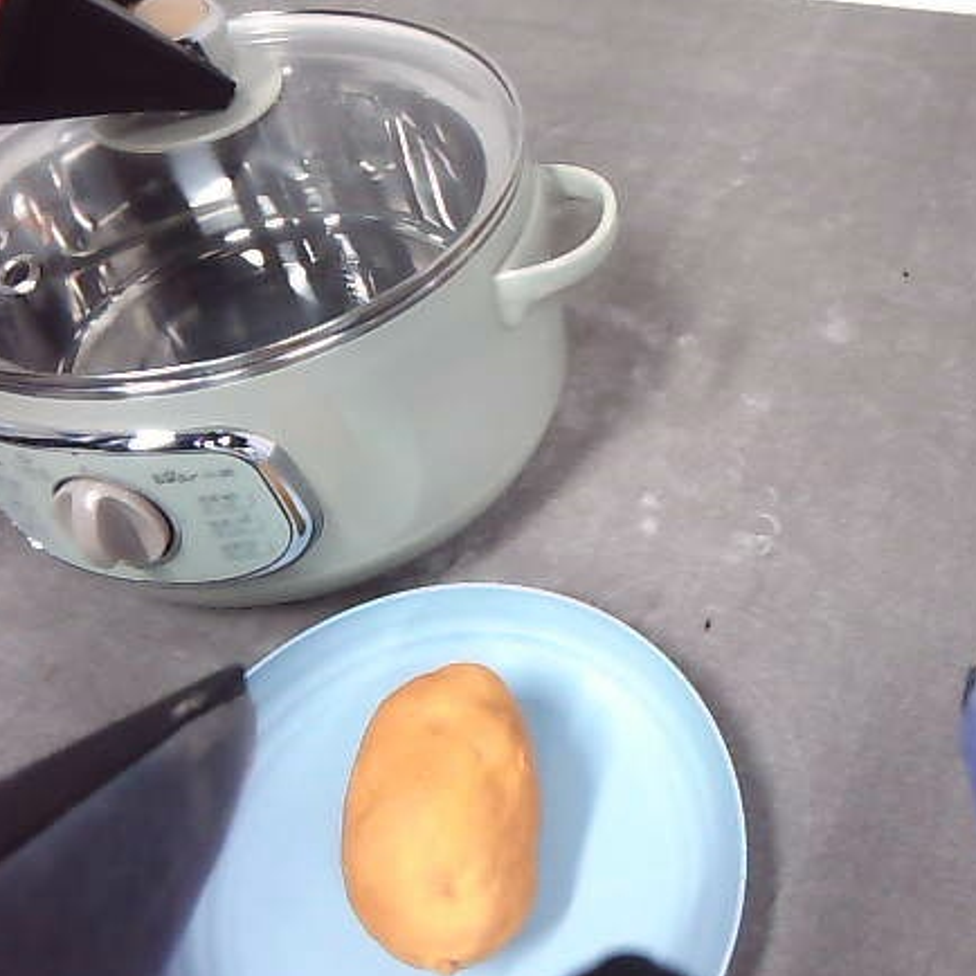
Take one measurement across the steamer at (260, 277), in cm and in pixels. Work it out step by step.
Actual size ≈ 17.8 cm
Opposite edges: (164, 122), (428, 546)
Size in the image = √((428 - 164)² + (546 - 122)²) = 499 px
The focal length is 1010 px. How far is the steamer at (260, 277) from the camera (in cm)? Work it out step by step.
Distance from the camera = focal length · actual size / size in the image = 1010 · 17.8 / 499 = 36.0 cm
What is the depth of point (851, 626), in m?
0.397
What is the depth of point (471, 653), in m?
0.392
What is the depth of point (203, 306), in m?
0.453
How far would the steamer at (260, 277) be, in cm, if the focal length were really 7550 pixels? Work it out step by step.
Distance from the camera = focal length · actual size / size in the image = 7550 · 17.8 / 499 = 269.3 cm
